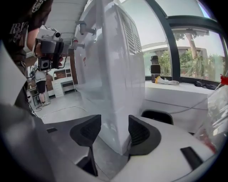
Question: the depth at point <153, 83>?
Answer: About 412mm.

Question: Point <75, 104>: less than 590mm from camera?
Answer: Nope.

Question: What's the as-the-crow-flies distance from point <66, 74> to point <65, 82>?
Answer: About 536mm.

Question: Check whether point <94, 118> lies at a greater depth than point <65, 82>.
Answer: Nope.

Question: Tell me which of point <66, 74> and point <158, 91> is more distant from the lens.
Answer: Point <66, 74>.

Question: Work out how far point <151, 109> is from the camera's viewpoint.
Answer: About 312mm.

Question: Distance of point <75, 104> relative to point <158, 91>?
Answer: About 1341mm.

